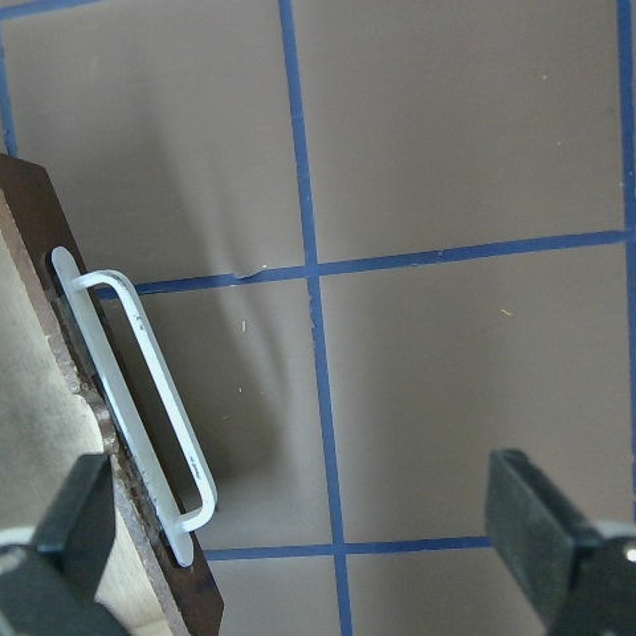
Looking at the picture, what's the actual width of the handle @ [178, 524]? Roughly is fine.
About 4 cm.
Longest visible extent of the handle @ [178, 524]? Roughly is fine.
About 16 cm.
